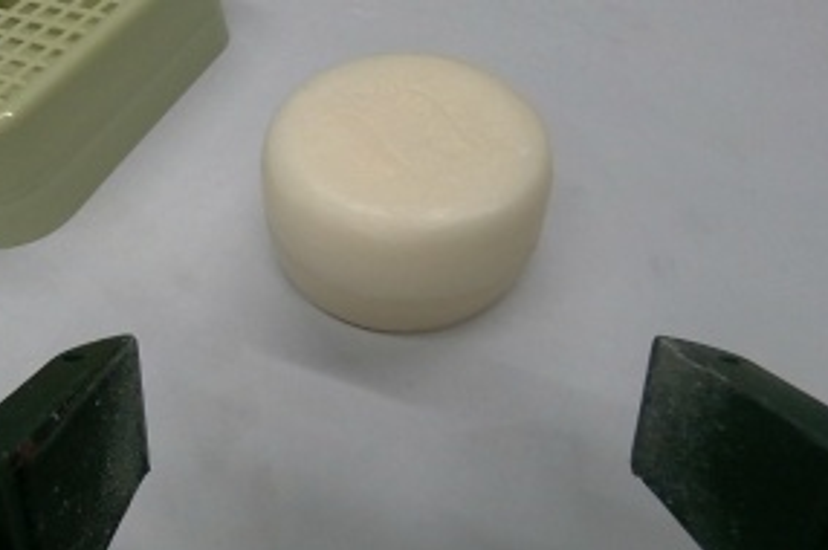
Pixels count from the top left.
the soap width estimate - 6.0 centimeters
